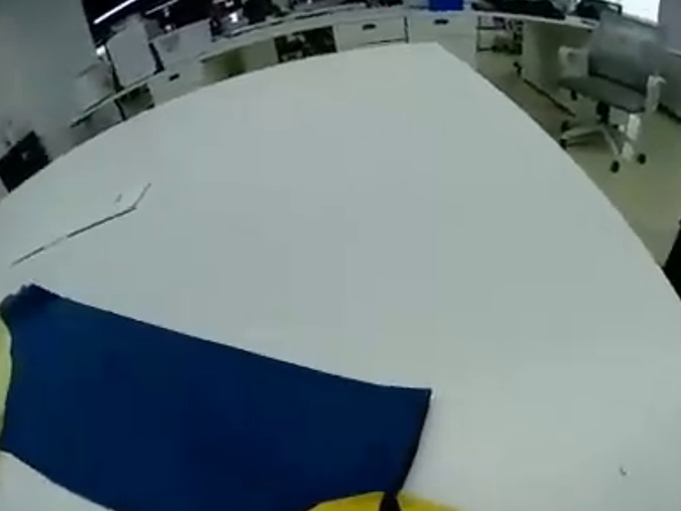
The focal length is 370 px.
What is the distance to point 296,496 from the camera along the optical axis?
11.6cm

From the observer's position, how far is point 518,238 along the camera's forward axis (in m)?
0.208

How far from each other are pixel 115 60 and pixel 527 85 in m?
3.291

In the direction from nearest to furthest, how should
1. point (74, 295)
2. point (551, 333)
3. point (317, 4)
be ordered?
point (551, 333) → point (74, 295) → point (317, 4)

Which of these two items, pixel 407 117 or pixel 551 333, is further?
pixel 407 117

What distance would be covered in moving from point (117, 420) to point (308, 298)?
0.417ft

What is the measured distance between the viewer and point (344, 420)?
137 millimetres

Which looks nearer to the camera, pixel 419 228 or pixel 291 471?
pixel 291 471

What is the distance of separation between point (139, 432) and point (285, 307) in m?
0.104

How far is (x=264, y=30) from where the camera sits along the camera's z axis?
226.4cm

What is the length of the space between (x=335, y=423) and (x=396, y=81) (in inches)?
20.03

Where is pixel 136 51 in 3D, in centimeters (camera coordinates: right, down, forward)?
(-128.4, -132.0, 181.1)

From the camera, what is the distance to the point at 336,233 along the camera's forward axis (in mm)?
244

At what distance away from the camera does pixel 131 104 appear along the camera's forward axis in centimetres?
256.8

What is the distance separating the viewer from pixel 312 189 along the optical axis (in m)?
0.296

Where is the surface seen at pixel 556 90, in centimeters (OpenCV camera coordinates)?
(163.2, -139.6, 238.2)

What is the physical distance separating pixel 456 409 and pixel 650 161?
263.8 cm

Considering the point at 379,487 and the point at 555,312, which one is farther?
the point at 555,312

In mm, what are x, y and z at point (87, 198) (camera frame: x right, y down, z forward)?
(-381, -103, 461)

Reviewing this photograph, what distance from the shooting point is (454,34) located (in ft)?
5.868

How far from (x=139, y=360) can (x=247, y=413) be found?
0.083m

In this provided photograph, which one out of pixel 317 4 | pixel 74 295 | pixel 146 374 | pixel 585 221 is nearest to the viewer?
pixel 146 374

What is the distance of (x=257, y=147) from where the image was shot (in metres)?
0.399
